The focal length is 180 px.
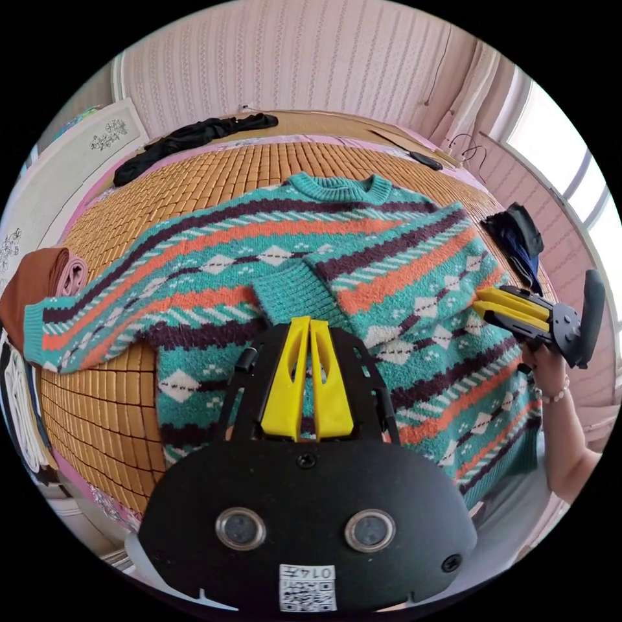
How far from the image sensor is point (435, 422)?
16.9 centimetres

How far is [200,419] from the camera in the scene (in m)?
0.156

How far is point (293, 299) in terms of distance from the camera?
0.218m

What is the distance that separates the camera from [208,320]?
198 mm

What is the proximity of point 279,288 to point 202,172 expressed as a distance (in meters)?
0.520

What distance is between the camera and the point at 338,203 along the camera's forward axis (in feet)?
1.020

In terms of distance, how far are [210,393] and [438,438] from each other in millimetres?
274

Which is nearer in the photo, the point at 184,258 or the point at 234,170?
the point at 184,258

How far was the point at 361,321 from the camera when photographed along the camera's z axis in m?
0.203

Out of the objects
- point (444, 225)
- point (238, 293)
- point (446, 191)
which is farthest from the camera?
point (446, 191)

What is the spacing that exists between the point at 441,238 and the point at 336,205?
0.721ft

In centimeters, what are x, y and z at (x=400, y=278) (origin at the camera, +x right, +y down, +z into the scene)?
(12.7, -5.5, 24.3)

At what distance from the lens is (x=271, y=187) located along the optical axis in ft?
1.022

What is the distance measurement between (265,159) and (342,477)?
66.8 centimetres

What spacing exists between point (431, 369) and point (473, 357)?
4.13 inches

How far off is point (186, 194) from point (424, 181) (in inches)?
30.41

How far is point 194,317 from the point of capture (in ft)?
0.637

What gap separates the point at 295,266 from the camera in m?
0.238

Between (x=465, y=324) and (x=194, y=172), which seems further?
(x=194, y=172)

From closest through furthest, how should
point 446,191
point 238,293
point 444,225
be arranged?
point 238,293 < point 444,225 < point 446,191

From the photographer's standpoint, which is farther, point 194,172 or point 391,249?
point 194,172

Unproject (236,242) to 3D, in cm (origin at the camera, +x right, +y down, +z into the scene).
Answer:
(-11.9, -11.6, 25.8)

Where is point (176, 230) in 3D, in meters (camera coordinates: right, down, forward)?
(-0.238, -0.149, 0.244)
